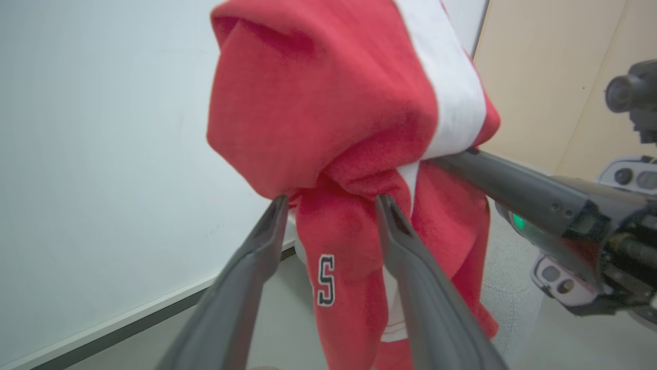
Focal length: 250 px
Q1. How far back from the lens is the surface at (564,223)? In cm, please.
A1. Approximately 11.9 cm.

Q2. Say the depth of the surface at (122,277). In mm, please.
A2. It's roughly 492 mm from the lens.

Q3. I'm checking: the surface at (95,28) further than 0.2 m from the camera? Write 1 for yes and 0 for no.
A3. 1

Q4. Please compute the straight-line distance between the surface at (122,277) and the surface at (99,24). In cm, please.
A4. About 45.3 cm, straight-line.

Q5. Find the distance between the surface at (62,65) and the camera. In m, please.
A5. The surface at (62,65) sits about 0.326 m away.

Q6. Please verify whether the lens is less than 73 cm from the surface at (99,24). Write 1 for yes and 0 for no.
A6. 1

